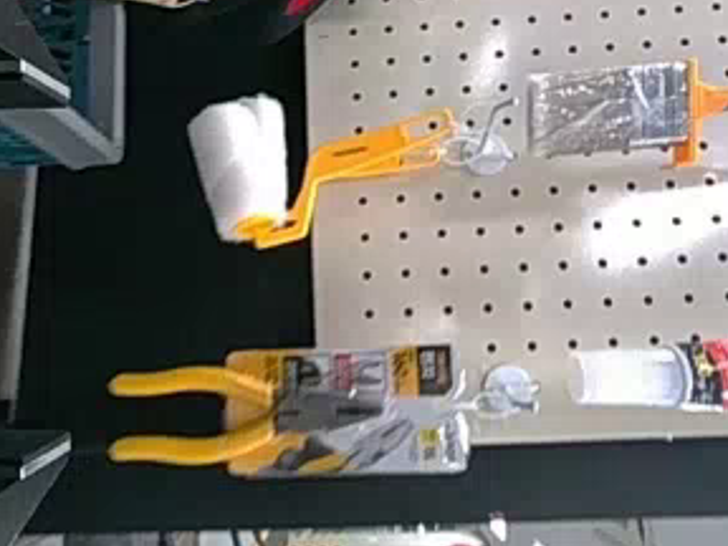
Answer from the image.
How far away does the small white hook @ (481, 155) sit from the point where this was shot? 42.5 centimetres
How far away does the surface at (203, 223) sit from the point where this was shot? 45.9 centimetres
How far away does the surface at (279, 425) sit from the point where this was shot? 30.4 centimetres
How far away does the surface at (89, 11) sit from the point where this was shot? 33.8 centimetres
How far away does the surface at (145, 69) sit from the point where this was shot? 47.6 centimetres
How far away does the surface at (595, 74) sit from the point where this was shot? 34.3 centimetres
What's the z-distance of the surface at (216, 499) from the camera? 42.6 centimetres
